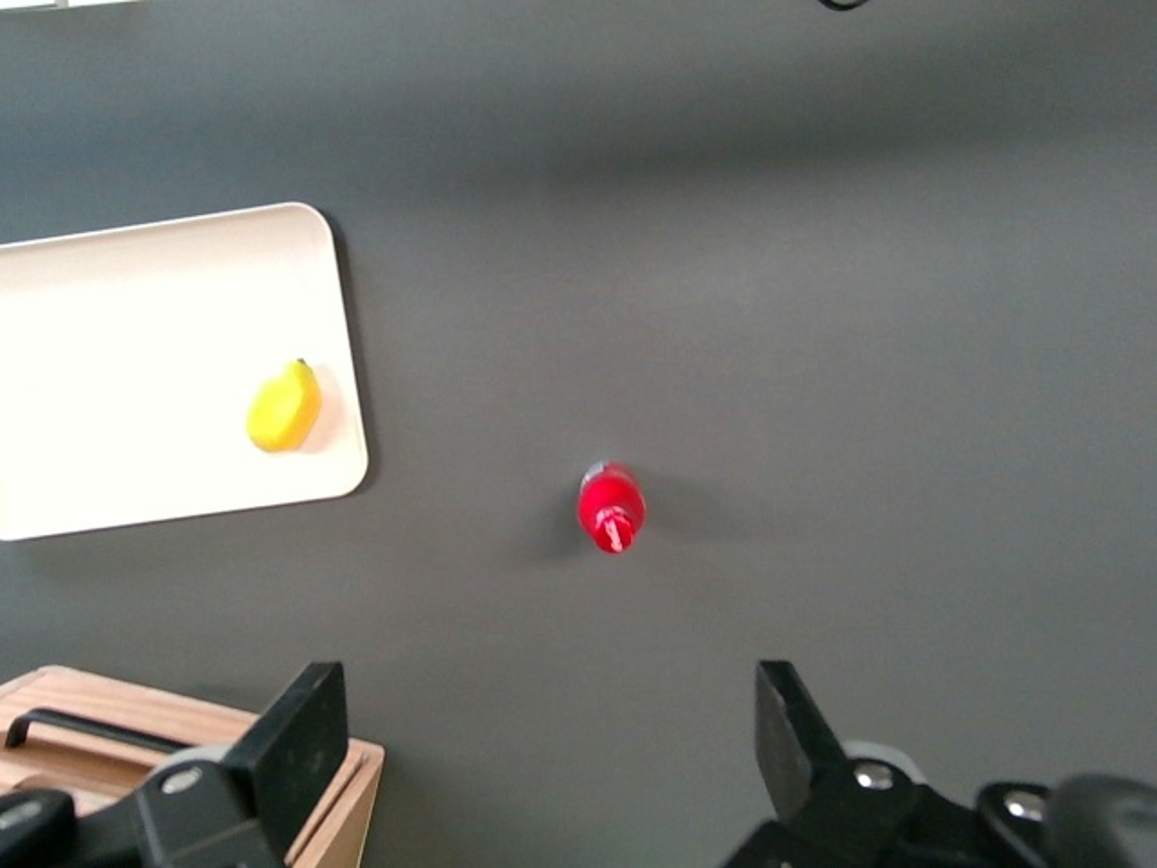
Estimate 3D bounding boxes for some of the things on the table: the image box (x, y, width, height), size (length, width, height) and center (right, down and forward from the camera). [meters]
1. red bottle: [577, 463, 68, 90], [0.052, 0.052, 0.129], [0.028, 0.056, 0.584] m

